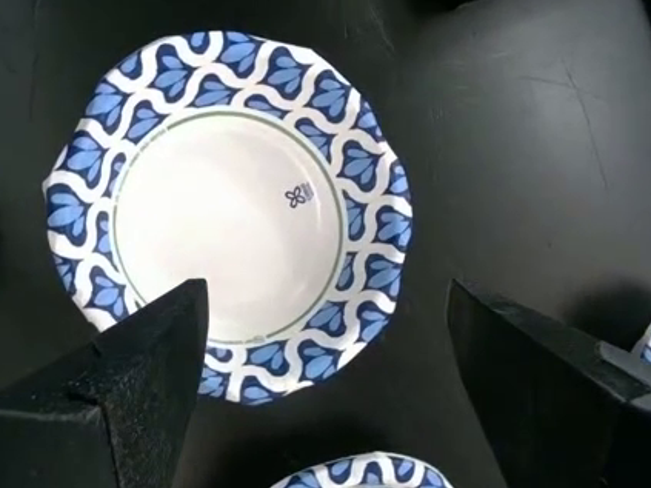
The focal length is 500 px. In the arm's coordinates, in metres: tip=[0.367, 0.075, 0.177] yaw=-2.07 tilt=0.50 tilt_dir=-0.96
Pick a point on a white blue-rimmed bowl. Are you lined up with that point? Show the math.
White blue-rimmed bowl: pixel (242, 239)
Going straight down, the gripper lands at: (236, 279)
Gap right in the image ≈ 0.005 m
Gap up in the image ≈ 0.023 m
Image right, in the arm's axes = (cos(yaw), sin(yaw)) = (cos(-2.07), sin(-2.07)) = (-0.479, -0.878)
Image up, in the arm's axes = (-sin(yaw), cos(yaw)) = (0.878, -0.479)
Move = gap right · image right + gap up · image up = 0.005 · (-0.479, -0.878) + 0.023 · (0.878, -0.479) = (0.018, -0.015) m
Goal = tip + move = (0.367, 0.075) + (0.018, -0.015) = (0.385, 0.060) m
Length of the move = √(0.018² + (-0.015)²) = 0.023 m
Lined up (within 0.02 m)? 0.023 ≥ 0.02, so no
